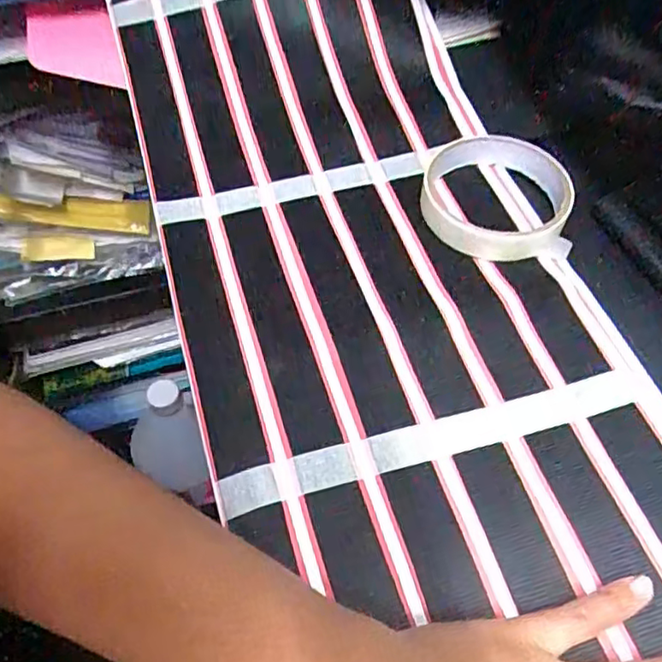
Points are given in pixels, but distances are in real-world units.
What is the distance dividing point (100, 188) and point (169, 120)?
11.0 cm

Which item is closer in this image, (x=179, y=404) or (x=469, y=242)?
(x=469, y=242)

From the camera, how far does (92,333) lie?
805 mm

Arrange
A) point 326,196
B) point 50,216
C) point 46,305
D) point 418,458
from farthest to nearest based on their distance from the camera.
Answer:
point 46,305 → point 50,216 → point 326,196 → point 418,458

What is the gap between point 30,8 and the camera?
45.5cm

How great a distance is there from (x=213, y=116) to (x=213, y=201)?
0.274 metres

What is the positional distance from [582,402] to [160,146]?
51.8 cm

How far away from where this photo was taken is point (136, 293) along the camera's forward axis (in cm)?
72.4

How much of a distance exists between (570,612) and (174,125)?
553mm

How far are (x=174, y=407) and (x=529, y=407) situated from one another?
22.58 inches

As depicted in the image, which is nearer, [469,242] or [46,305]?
[469,242]

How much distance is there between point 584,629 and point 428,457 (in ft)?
0.294

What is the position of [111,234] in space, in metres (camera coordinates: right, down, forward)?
(-0.237, -0.104, 0.665)

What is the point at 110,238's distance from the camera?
2.189ft

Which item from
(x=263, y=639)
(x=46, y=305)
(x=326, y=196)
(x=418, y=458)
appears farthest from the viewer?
(x=46, y=305)

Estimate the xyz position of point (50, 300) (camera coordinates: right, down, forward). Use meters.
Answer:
(-0.322, -0.035, 0.707)

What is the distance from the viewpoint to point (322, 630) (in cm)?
20.8

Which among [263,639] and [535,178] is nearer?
[263,639]

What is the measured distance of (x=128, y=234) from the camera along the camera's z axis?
67.0 centimetres

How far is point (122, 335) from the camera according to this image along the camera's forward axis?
815mm

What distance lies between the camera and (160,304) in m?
0.773

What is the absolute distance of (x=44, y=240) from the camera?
0.647 metres

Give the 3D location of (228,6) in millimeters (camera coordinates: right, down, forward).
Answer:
(-71, -227, 430)
